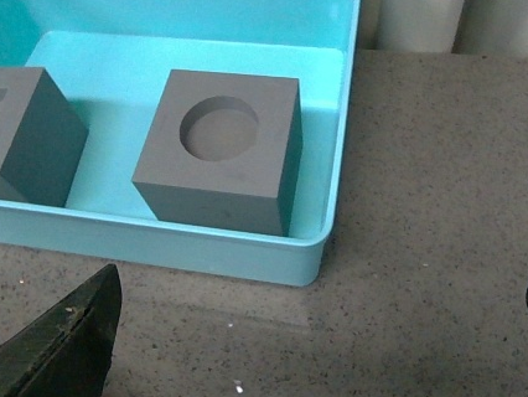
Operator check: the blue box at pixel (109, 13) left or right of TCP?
left
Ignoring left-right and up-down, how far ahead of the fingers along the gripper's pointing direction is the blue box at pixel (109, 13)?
386 millimetres
